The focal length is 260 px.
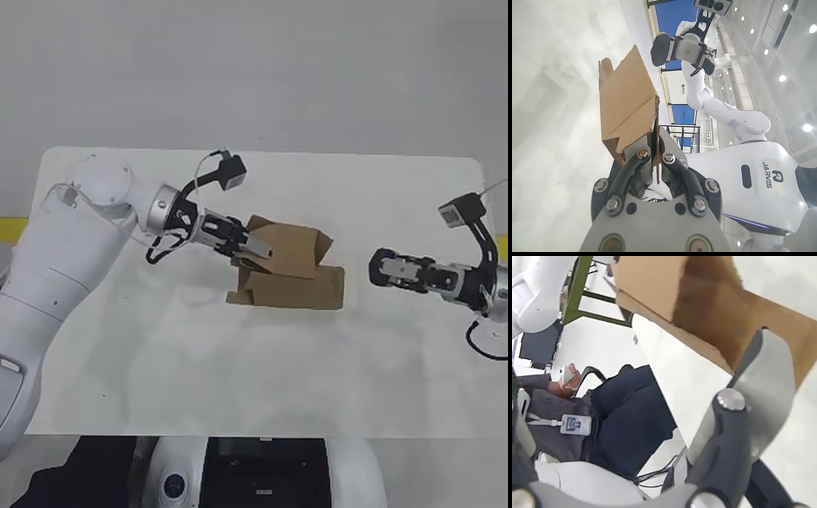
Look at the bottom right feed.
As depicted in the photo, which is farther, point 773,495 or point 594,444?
point 594,444

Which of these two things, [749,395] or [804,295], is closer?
[749,395]

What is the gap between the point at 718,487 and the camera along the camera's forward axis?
0.07m

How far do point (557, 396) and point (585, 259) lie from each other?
1.917 feet

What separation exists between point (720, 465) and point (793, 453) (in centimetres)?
27.0

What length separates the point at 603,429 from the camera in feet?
3.03

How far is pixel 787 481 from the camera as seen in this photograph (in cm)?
31.3

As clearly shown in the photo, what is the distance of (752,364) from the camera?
92 millimetres

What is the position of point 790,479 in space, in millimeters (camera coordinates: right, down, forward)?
(133, 103, 310)

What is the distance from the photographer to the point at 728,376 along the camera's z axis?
411 millimetres

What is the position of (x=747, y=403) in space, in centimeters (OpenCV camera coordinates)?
(2.6, 0.7, 8.9)

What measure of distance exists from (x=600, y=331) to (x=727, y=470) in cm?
318.0

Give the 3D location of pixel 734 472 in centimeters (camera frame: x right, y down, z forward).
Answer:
(1.7, 2.3, 7.4)

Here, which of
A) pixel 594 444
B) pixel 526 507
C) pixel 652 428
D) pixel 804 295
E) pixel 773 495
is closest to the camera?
pixel 526 507

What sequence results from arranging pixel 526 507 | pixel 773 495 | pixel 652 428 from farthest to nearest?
pixel 652 428 → pixel 773 495 → pixel 526 507

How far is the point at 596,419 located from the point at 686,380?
1.882ft

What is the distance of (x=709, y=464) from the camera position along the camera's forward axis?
2.95 inches

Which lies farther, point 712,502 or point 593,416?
point 593,416

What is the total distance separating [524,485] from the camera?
62 millimetres

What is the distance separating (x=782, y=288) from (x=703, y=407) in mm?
225

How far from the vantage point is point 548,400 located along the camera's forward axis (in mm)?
977

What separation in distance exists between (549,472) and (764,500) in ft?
1.51

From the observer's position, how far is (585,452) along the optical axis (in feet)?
3.02
